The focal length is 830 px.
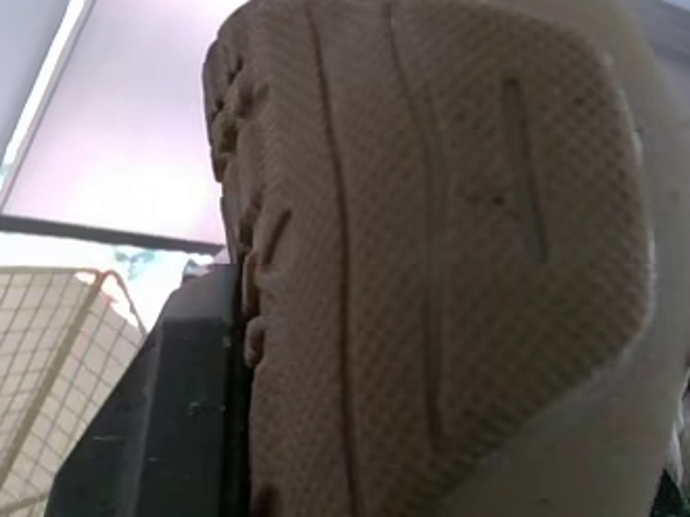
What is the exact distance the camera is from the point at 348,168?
62 mm

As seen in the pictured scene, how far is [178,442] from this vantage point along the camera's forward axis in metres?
0.064

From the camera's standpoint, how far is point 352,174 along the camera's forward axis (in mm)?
62

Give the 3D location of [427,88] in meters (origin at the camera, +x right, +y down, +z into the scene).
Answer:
(0.006, -0.013, 0.061)

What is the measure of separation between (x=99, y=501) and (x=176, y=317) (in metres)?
0.018

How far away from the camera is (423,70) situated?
62mm

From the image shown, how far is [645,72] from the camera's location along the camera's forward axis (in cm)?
6.9

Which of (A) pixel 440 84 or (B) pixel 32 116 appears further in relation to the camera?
(B) pixel 32 116

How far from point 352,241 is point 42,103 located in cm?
107.2

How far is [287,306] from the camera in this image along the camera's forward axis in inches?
2.45

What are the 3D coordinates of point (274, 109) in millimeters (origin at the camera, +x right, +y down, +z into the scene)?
(-6, -12, 66)

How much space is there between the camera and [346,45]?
0.064 m

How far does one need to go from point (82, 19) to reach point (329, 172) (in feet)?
3.466

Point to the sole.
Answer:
(423, 356)

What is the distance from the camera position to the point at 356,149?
0.062 metres
